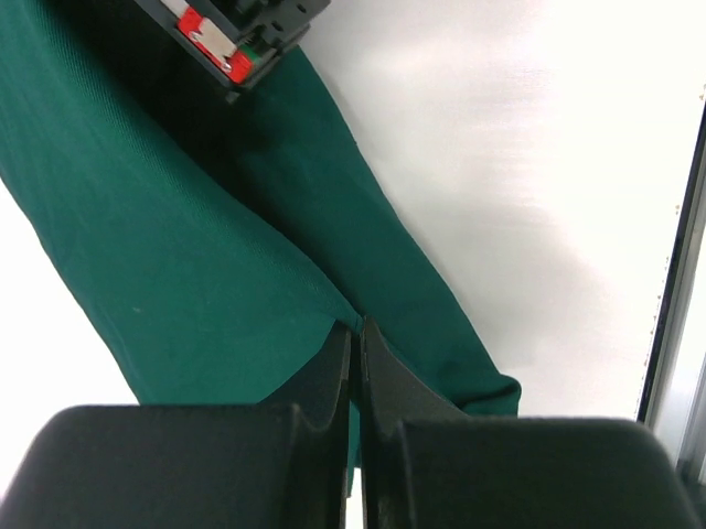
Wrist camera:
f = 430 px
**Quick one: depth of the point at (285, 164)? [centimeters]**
about 19.1 cm

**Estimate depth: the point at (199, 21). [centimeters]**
about 11.3 cm

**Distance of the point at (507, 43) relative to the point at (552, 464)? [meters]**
about 0.172 m

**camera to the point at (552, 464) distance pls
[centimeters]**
about 3.1 cm

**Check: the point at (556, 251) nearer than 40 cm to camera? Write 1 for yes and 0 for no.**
1

